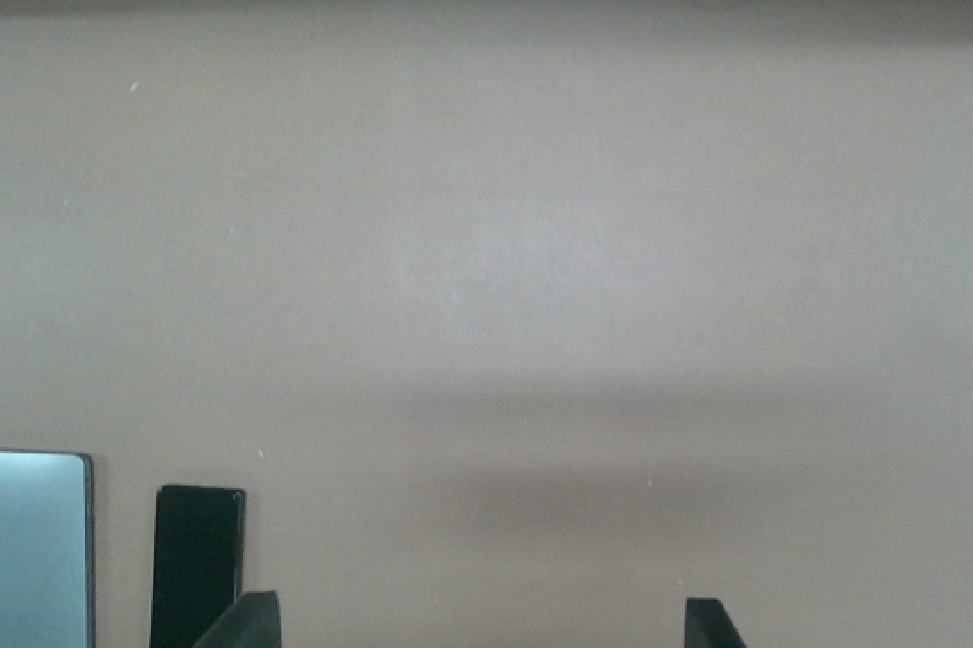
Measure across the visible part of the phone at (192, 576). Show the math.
True size ≈ 7.4 cm
Edges: (153, 575), (240, 579)
Size in pixels = √((240 − 153)² + (579 − 575)²) = 87 px
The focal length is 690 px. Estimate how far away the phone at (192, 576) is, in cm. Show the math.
Depth = focal length × true size / size in pixels = 690 × 7.4 / 87 = 58.7 cm
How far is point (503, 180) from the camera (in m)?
0.55
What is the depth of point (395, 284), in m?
0.56
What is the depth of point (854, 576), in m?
0.57
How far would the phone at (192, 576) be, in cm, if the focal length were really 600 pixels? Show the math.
Depth = focal length × true size / size in pixels = 600 × 7.4 / 87 = 51.0 cm
